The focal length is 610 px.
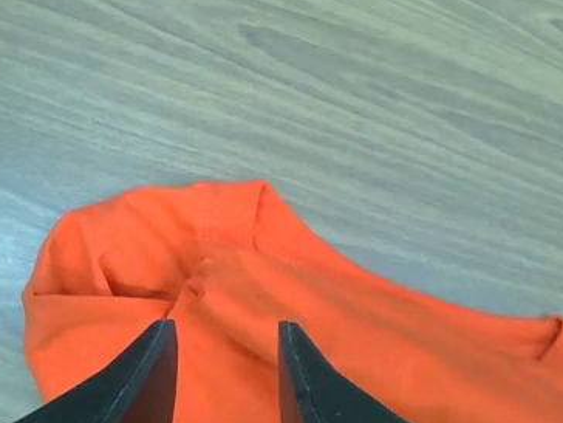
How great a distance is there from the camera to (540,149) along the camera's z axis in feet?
1.109

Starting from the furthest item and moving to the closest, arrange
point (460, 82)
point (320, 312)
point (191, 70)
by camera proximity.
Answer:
point (460, 82), point (191, 70), point (320, 312)

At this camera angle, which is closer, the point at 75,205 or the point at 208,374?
the point at 208,374

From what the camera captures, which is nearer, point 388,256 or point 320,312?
point 320,312

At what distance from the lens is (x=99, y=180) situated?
0.934ft

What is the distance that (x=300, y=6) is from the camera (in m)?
0.321

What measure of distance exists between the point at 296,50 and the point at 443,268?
135 mm

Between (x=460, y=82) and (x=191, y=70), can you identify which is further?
(x=460, y=82)

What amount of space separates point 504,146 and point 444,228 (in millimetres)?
58

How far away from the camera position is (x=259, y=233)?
0.949ft

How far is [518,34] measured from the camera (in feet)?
1.135

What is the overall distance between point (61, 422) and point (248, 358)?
0.178m

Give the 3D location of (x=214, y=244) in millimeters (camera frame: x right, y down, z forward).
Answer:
(-30, 14, 264)

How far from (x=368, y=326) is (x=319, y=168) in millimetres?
91

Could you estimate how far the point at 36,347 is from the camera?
0.820 ft

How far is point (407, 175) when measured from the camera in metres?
0.319

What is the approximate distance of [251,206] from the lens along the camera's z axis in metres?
0.283

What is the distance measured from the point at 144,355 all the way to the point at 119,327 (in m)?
0.147

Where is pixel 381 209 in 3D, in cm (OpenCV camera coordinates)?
(5.0, 0.0, 31.3)

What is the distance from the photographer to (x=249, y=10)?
314 mm

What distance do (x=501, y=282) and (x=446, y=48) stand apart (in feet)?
0.419

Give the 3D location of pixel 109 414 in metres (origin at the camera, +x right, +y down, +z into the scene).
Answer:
(-0.025, 0.030, 0.086)

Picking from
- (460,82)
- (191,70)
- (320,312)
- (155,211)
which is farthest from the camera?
(460,82)
